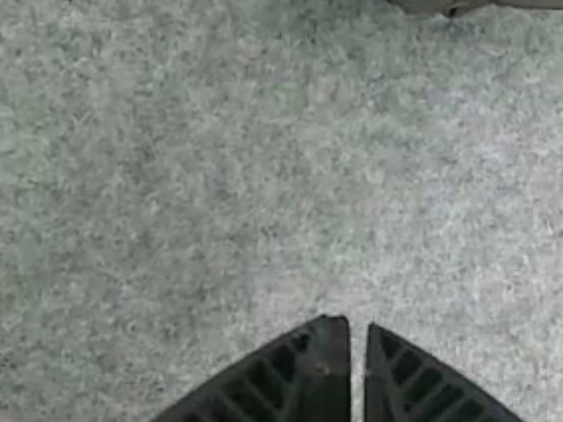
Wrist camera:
(1) what's the real distance the surface at (431, 171) to the surface at (201, 207)
Solution: 6.8 cm
(2) Between the surface at (443, 399) and the surface at (472, 119), which is nearer the lens?
Solution: the surface at (443, 399)
(3) I'd like the distance from the camera to the surface at (201, 207).
Solution: Its depth is about 25.4 cm.
